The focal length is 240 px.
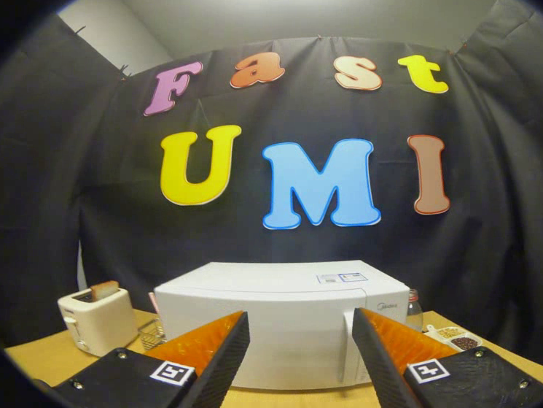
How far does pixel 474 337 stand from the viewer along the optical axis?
329mm

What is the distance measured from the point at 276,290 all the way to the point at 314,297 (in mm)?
61

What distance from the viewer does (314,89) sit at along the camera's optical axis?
0.759 meters

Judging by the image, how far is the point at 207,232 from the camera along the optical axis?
72.4 centimetres

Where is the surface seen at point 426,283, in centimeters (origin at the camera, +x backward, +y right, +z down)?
(-60.9, 49.0, 28.9)

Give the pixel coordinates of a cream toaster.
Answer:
(97, 319)

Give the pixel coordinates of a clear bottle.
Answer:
[414, 309]

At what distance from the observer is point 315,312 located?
302 mm

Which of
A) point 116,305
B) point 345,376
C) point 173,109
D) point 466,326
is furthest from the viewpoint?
point 173,109

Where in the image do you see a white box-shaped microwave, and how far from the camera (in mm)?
[284, 319], 306 mm

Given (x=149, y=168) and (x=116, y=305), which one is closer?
(x=116, y=305)

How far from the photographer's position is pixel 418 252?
2.045ft

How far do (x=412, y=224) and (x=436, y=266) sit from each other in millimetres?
191

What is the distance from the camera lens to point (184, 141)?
79.3cm

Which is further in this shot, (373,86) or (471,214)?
(373,86)

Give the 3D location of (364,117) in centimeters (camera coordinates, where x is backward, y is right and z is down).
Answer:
(-70.1, 29.7, -33.3)

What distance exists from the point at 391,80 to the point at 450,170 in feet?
1.506

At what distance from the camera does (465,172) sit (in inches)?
24.45

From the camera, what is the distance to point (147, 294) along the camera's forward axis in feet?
2.404

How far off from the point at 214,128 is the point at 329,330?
761mm
